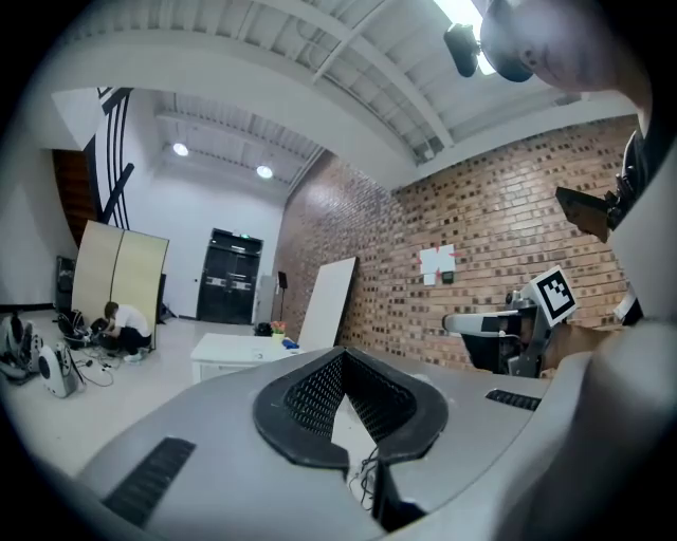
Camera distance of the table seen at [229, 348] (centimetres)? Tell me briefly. From the lens, the table seen at [229, 348] is about 96.5cm away.
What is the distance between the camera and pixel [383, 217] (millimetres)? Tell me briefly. From the viewpoint of this photo, pixel [383, 217] is 1813mm away.
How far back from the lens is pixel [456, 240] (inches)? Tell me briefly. Pixel [456, 240] lies at roughly 43.4in from the camera.
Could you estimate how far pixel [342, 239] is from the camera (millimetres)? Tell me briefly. Seen from the camera, pixel [342, 239] lies at a depth of 2419mm.
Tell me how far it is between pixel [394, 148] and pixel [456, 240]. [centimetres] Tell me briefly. Straight-line distance, pixel [394, 148] to pixel [456, 240]: 97.7cm.
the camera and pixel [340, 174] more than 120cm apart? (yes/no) yes
